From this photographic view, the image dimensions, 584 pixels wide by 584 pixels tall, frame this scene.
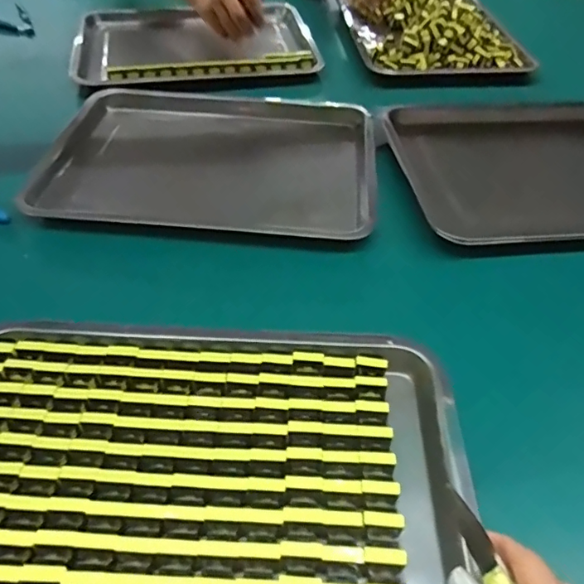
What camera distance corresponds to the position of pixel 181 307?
0.520 m

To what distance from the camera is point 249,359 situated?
0.391 meters

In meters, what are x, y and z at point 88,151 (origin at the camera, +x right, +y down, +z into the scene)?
(-0.267, -0.184, 0.656)

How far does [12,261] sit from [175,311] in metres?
0.176

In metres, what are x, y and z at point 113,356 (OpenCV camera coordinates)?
(-0.143, 0.052, 0.391)

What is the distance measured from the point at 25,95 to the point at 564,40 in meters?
1.279

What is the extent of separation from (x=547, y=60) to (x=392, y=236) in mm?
1064

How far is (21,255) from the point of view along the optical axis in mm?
519

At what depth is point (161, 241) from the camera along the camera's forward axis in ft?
1.695

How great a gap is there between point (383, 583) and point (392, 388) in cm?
15.8

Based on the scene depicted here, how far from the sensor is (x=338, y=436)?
13.48 inches

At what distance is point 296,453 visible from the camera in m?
0.333

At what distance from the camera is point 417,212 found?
0.555 metres

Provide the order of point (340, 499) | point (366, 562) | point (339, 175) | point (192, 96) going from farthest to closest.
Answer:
1. point (192, 96)
2. point (339, 175)
3. point (340, 499)
4. point (366, 562)

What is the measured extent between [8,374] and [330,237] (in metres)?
0.319

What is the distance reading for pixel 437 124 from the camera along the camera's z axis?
0.702 meters

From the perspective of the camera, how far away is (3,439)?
13.11 inches

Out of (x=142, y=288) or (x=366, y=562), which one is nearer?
(x=366, y=562)

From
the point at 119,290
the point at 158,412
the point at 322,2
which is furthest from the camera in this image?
the point at 322,2

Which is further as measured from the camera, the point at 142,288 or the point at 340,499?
the point at 142,288

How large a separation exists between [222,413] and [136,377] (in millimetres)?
76

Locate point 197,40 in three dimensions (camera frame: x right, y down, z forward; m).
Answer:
(-0.193, -0.515, 1.036)
